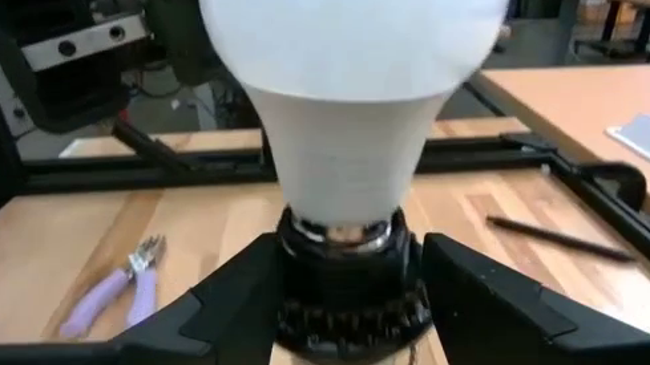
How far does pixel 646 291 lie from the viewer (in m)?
0.385

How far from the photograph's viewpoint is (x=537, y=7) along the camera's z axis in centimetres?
452.1

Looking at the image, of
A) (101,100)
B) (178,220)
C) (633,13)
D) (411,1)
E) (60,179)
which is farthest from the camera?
(633,13)

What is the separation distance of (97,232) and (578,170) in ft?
1.880

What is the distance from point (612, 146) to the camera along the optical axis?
0.624 m

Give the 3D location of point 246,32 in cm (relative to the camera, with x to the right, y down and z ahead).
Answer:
(-1.3, -2.6, 7.3)

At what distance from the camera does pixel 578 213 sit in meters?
0.493

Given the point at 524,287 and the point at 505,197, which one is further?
the point at 505,197

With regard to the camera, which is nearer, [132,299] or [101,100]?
[101,100]

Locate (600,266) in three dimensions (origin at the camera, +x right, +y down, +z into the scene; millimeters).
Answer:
(266, 81, 415)

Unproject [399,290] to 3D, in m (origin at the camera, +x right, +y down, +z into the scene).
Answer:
(0.018, 0.025, 0.102)

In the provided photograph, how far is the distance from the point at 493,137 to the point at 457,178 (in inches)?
4.49

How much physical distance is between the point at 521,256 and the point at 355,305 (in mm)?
382

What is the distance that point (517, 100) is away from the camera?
2.665ft

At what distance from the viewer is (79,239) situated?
1.539ft

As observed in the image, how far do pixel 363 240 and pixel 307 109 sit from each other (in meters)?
0.036

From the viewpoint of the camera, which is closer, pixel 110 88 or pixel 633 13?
pixel 110 88

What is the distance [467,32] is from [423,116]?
0.052 feet

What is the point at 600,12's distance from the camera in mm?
3917

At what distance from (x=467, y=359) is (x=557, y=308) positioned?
2.4cm

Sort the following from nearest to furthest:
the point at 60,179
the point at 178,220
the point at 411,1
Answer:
the point at 411,1
the point at 178,220
the point at 60,179

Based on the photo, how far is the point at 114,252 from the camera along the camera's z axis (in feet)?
1.466

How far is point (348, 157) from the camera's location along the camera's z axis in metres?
0.082
